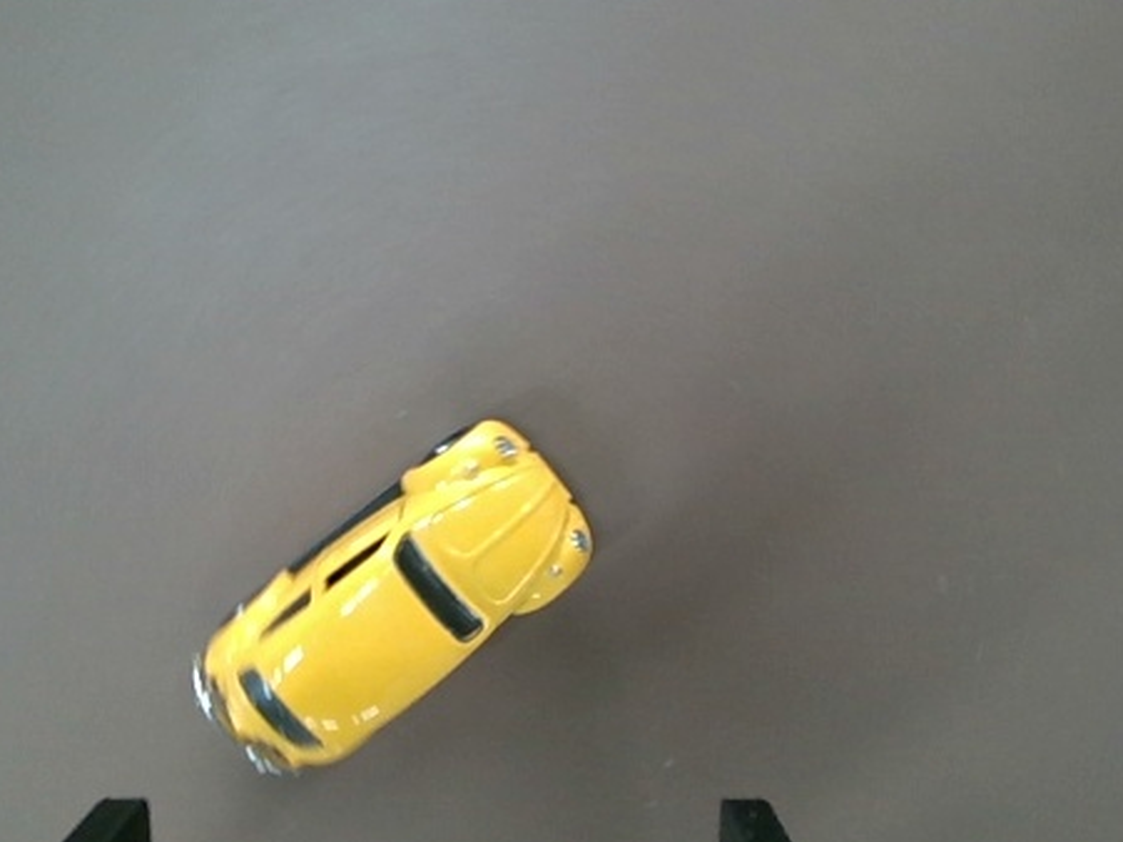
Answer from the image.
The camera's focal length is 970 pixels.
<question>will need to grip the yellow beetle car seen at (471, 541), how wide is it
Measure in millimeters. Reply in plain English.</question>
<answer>The yellow beetle car seen at (471, 541) measures 46 millimeters across.</answer>
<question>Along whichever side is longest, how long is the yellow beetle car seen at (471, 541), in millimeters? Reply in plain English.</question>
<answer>The longest side of the yellow beetle car seen at (471, 541) is approximately 108 millimeters.</answer>
